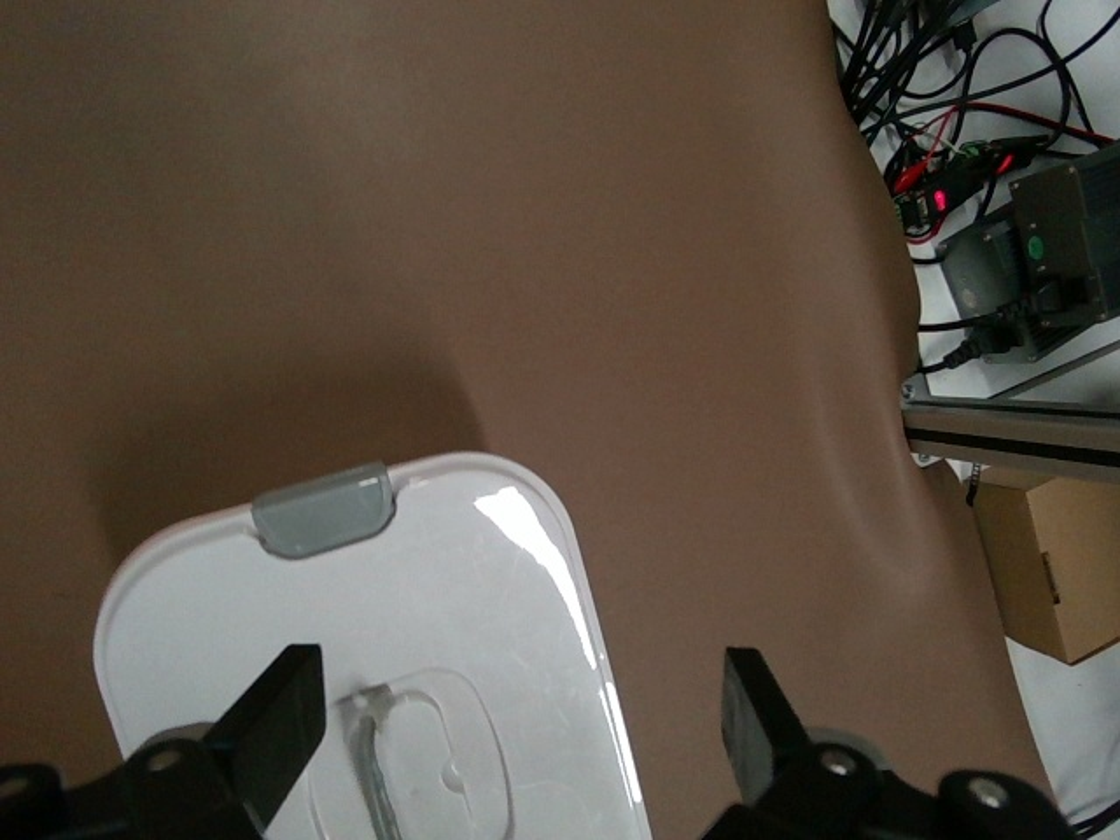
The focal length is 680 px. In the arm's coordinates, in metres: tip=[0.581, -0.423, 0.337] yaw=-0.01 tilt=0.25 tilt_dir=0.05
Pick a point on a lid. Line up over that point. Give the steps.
Lid: pixel (436, 578)
Going straight down, the gripper lands at: (453, 524)
Error right in the image ≈ -0.010 m
Error up in the image ≈ -0.028 m
Image right, in the arm's axes = (cos(yaw), sin(yaw)) = (cos(-0.01), sin(-0.01)) = (1.000, -0.010)
Image up, in the arm's axes = (-sin(yaw), cos(yaw)) = (0.010, 1.000)
Move = error right · image right + error up · image up = -0.010 · (1.000, -0.010) + (-0.028) · (0.010, 1.000) = (-0.010, -0.028) m
New position = tip + move = (0.581, -0.423) + (-0.010, -0.028) = (0.571, -0.451) m
Length of the move = √((-0.010)² + (-0.028)²) = 0.030 m
Lined up before moving (within 0.02 m)? 0.030 ≥ 0.02, so no
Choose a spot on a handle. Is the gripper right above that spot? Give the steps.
Handle: pixel (412, 755)
Going straight down, the gripper lands at: (453, 524)
Error right in the image ≈ -0.025 m
Error up in the image ≈ -0.123 m
Image right, in the arm's axes = (cos(yaw), sin(yaw)) = (cos(-0.01), sin(-0.01)) = (1.000, -0.010)
Image up, in the arm's axes = (-sin(yaw), cos(yaw)) = (0.010, 1.000)
Move = error right · image right + error up · image up = -0.025 · (1.000, -0.010) + (-0.123) · (0.010, 1.000) = (-0.026, -0.123) m
New position = tip + move = (0.581, -0.423) + (-0.026, -0.123) = (0.555, -0.546) m
Length of the move = √((-0.026)² + (-0.123)²) = 0.126 m
Lined up (within 0.02 m)? 0.126 ≥ 0.02, so no
